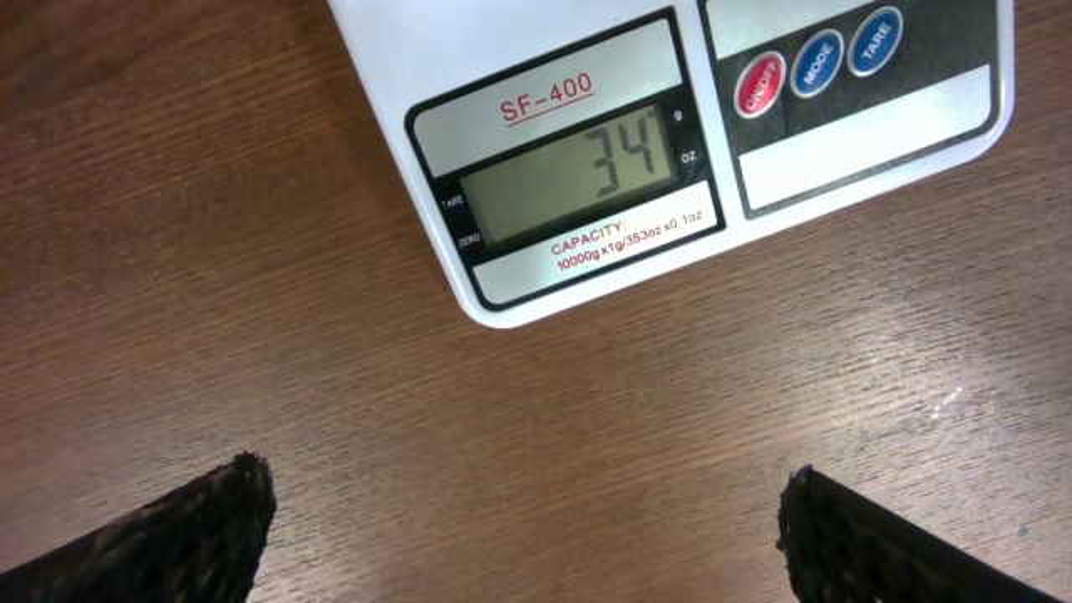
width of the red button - 1.1 centimetres
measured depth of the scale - 13.6 centimetres
